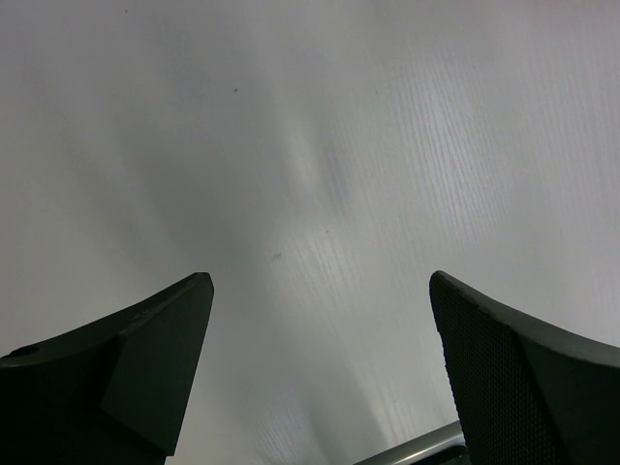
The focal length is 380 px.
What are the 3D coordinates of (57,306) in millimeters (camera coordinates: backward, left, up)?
(-241, 166, -47)

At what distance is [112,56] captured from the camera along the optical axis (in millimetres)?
210

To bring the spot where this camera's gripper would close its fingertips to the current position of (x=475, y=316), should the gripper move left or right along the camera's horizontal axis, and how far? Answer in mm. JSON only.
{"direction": "right", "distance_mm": 44}

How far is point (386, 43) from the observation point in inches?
8.97

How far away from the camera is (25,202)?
0.223m

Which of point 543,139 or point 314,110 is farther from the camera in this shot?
point 543,139

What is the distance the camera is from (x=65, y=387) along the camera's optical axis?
0.066 meters

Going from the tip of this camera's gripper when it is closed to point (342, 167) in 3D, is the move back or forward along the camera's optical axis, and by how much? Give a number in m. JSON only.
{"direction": "forward", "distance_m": 0.095}

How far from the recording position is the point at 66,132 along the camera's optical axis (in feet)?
0.709

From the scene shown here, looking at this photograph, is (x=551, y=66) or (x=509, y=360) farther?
(x=551, y=66)

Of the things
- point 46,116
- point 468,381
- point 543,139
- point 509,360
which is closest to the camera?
point 509,360

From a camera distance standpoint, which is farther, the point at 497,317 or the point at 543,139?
the point at 543,139

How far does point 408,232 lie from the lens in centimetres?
26.1

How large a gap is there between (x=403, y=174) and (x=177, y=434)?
0.196 meters

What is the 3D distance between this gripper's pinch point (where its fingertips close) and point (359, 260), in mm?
116

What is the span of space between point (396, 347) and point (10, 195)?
272 millimetres

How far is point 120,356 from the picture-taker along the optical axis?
0.084 m

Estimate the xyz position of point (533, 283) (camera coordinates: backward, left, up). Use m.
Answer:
(-0.287, -0.167, -0.038)

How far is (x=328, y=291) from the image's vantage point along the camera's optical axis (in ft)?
0.868

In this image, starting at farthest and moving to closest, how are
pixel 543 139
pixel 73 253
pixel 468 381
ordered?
pixel 543 139
pixel 73 253
pixel 468 381

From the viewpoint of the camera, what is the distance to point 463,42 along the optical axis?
23.4 cm

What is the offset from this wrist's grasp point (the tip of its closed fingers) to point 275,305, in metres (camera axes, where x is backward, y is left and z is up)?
(-0.113, 0.028, -0.031)

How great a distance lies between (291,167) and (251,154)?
0.026 m

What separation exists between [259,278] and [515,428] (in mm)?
191

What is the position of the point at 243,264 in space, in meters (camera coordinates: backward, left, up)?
(-0.251, 0.047, -0.021)

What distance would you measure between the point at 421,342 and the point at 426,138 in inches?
5.93

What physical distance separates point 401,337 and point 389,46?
0.200 m
